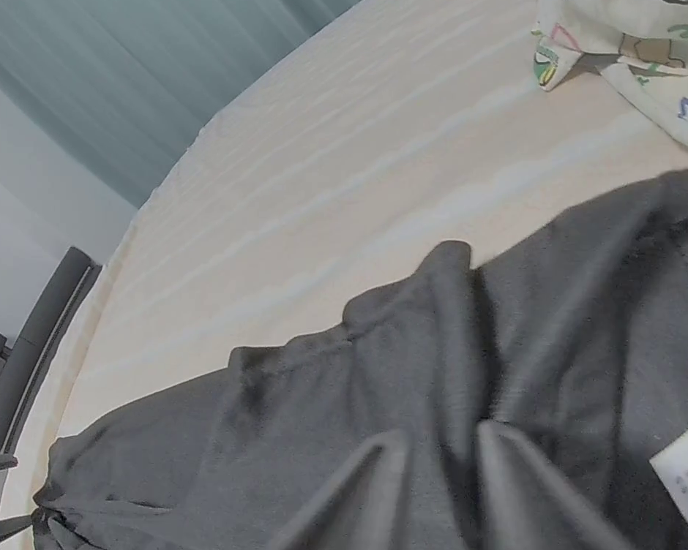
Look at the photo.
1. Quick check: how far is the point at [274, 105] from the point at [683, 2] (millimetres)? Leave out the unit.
630
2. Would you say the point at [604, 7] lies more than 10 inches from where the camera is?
no
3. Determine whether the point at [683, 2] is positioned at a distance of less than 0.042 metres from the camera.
no
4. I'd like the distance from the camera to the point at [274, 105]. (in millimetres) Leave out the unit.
626
